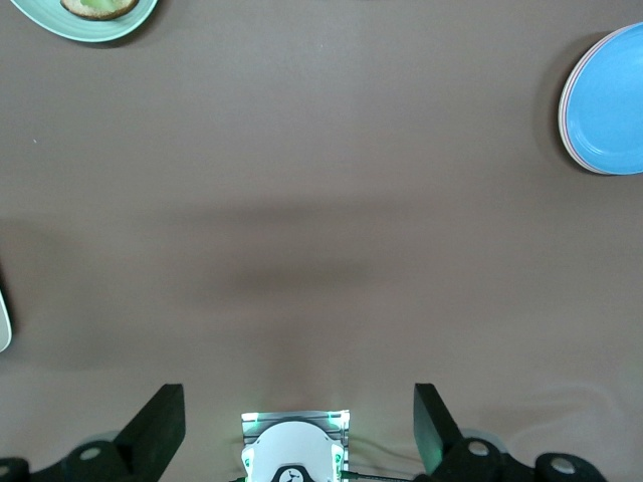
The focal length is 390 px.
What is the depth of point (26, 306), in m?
0.60
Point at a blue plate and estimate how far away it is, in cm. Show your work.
Position in the image: (601, 104)
Edge pixels: (600, 41), (600, 172)
Apparent size = 172 - 41 = 131 px
Actual size ≈ 17.7 cm
Distance = focal length * actual size / apparent size = 390 * 17.7 / 131 = 52.7 cm
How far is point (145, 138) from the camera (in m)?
0.53
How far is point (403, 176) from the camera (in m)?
0.57
